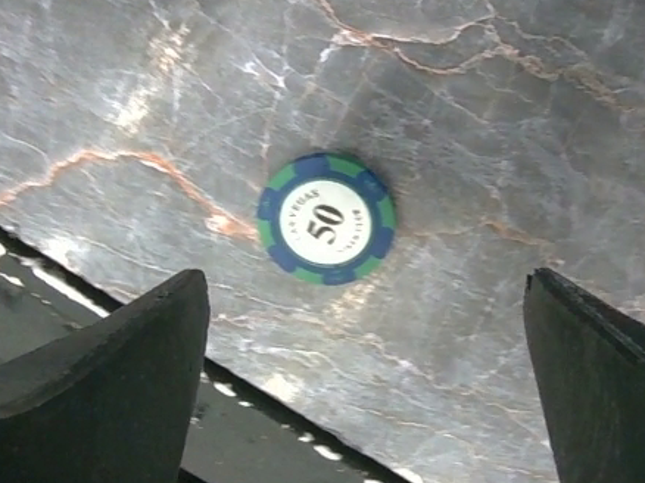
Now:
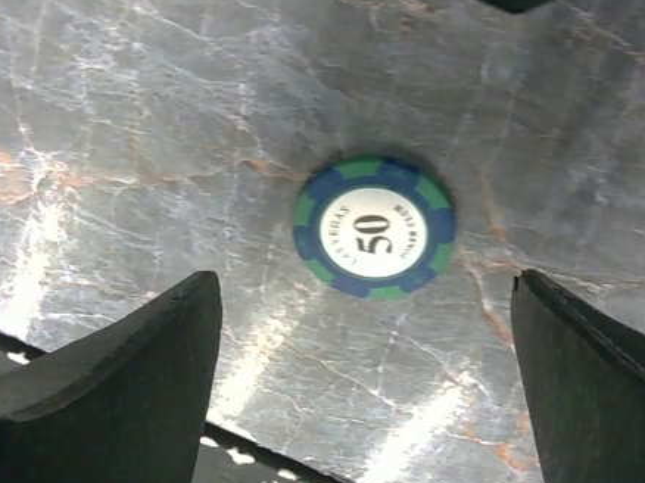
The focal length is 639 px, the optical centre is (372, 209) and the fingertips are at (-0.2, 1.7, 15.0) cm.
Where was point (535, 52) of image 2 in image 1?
out of view
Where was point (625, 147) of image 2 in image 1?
out of view
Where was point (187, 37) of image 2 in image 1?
[470, 119]
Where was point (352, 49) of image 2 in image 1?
[601, 141]
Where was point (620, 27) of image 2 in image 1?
out of view
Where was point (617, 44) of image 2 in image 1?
out of view
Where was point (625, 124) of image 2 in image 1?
out of view
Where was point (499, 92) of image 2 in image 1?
out of view
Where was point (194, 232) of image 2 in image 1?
[427, 282]
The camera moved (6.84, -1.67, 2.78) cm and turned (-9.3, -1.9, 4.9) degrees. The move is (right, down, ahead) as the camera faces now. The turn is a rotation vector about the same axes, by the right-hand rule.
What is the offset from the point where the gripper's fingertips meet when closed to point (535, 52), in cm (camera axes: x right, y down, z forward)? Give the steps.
In image 1: out of view, so can't triangulate
Depth ≈ 13.3 cm
Right of the camera = (x − centre x) × depth ÷ focal length = (535 − 372) × 13.3 ÷ 639 = 3.4 cm
Down from the camera = (y − centre y) × depth ÷ focal length = (52 − 209) × 13.3 ÷ 639 = -3.3 cm
From the fingertips = (right, down, depth) − fingertips = (3.4, -3.3, 13.3) − (-0.2, 1.7, 15.0) = (3.6, -5.0, -1.7) cm
Between the fingers? no
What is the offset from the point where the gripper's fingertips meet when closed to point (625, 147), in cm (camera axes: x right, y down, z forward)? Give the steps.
In image 1: out of view, so can't triangulate
Depth ≈ 14.3 cm
Right of the camera = (x − centre x) × depth ÷ focal length = (625 − 372) × 14.3 ÷ 639 = 5.7 cm
Down from the camera = (y − centre y) × depth ÷ focal length = (147 − 209) × 14.3 ÷ 639 = -1.4 cm
From the fingertips = (right, down, depth) − fingertips = (5.7, -1.4, 14.3) − (-0.2, 1.7, 15.0) = (5.9, -3.1, -0.7) cm
Between the fingers? no
